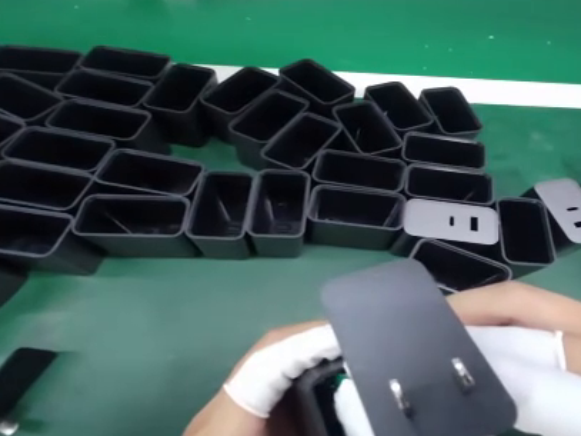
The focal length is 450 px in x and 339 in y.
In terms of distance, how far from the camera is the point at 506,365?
104 millimetres

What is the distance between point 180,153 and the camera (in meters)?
0.344

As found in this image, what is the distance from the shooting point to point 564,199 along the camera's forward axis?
0.846ft

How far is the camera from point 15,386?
26.8 centimetres

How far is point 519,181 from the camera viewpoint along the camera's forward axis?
0.323 m

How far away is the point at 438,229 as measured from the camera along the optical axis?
0.823ft

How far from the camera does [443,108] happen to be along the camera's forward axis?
0.996ft
